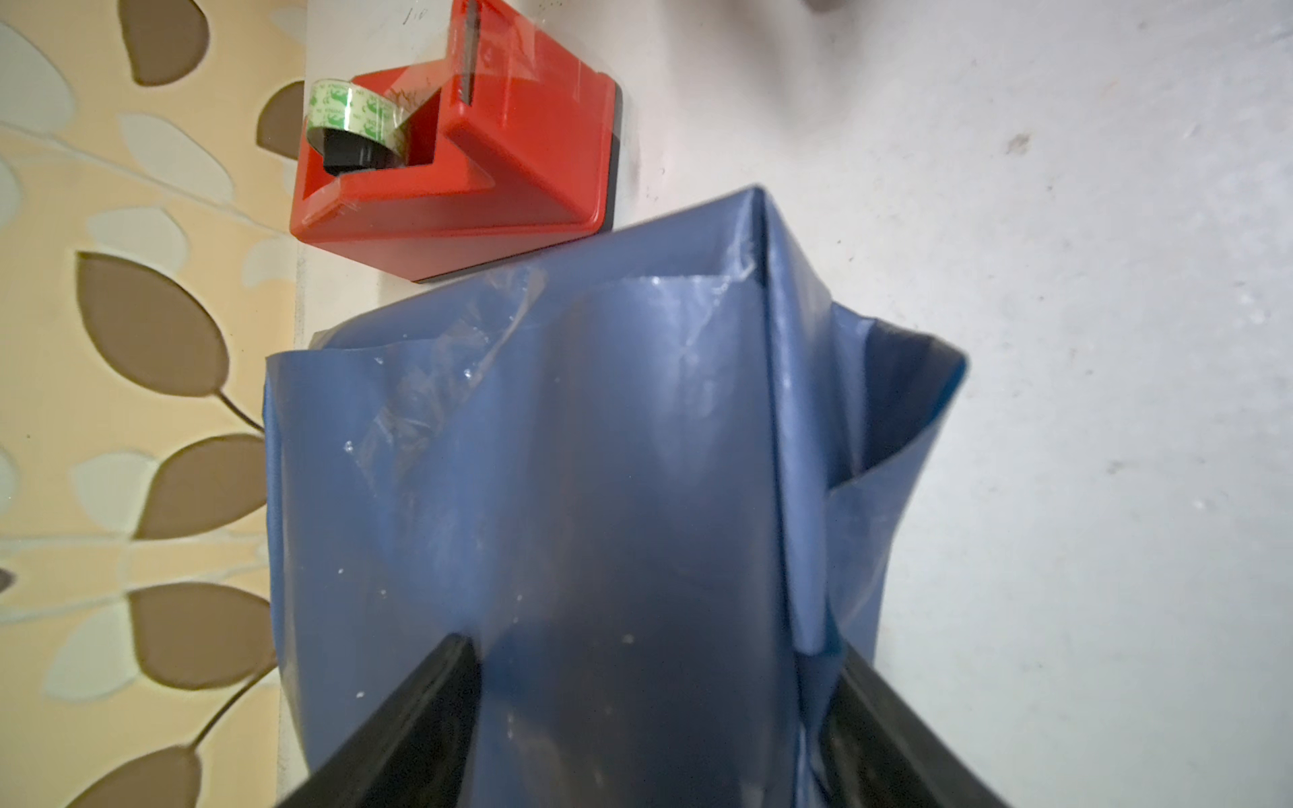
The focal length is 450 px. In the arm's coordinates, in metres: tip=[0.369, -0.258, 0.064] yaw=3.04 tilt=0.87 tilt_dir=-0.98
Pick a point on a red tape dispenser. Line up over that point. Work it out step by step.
Red tape dispenser: at (518, 154)
Spot straight below the gripper: (644, 657)
Offset right in the image ~ -0.058 m
Offset up in the image ~ 0.139 m
Image right, in the arm's axes = (cos(yaw), sin(yaw)) = (cos(3.04), sin(3.04)) = (-0.995, 0.101)
Image up, in the arm's axes = (-sin(yaw), cos(yaw)) = (-0.101, -0.995)
Move = offset right * image right + offset up * image up = -0.058 * (-0.995, 0.101) + 0.139 * (-0.101, -0.995) = (0.044, -0.144) m
Goal = tip + move = (0.369, -0.258) + (0.044, -0.144) = (0.413, -0.402) m
Distance to move = sqrt(0.044**2 + (-0.144)**2) = 0.151 m
Lined up before the move (within 0.02 m)? 0.151 >= 0.02, so no
